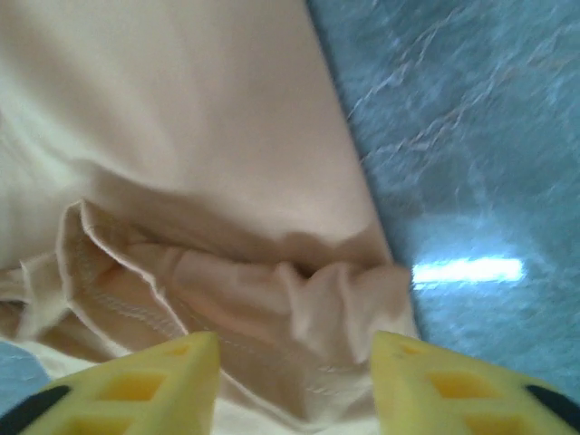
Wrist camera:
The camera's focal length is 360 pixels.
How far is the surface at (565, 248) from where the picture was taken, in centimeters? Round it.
10
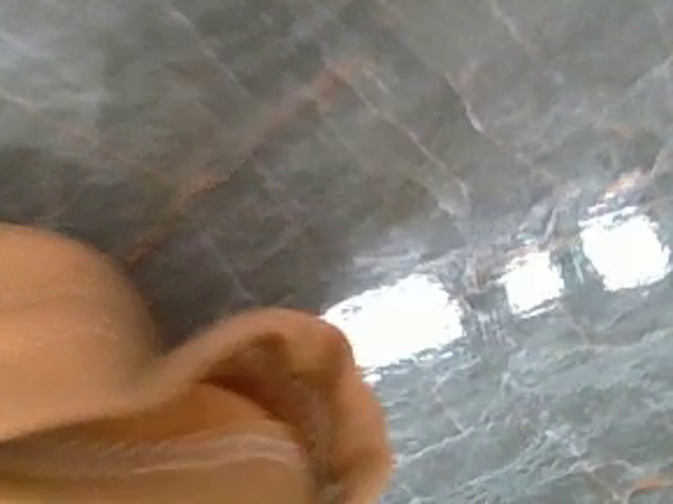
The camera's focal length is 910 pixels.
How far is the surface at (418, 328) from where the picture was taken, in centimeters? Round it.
14
